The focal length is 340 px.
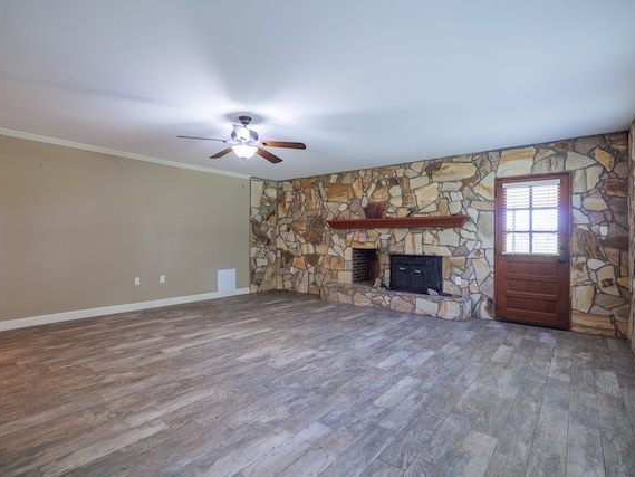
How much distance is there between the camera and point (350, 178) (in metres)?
6.60

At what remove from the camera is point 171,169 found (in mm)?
5839

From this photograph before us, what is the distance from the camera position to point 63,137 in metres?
4.45

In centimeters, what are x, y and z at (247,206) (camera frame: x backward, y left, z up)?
(-705, 146, 67)

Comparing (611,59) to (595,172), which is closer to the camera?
(611,59)

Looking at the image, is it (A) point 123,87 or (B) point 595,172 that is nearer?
(A) point 123,87

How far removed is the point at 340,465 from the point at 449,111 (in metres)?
3.23

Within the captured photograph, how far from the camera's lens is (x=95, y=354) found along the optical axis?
3.36 m

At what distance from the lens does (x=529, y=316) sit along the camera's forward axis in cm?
472

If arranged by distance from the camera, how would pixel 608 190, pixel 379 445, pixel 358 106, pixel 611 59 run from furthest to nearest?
pixel 608 190, pixel 358 106, pixel 611 59, pixel 379 445

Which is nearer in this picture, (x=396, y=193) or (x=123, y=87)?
(x=123, y=87)

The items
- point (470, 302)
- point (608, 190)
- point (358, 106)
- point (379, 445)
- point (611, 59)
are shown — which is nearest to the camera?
point (379, 445)

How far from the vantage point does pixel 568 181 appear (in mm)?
4479

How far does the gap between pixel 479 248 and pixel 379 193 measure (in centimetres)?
191

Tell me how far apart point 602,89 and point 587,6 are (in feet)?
4.67

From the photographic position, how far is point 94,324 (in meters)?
4.48

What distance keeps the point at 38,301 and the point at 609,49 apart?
641cm

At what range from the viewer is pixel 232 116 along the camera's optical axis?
11.9 ft

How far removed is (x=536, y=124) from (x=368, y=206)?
9.64 ft

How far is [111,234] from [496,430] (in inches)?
209

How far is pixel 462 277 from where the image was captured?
5.27 metres

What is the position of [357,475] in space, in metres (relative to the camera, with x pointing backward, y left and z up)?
(-1.70, -0.20, -1.17)

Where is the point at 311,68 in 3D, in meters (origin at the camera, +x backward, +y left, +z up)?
(-2.65, 0.05, 1.31)
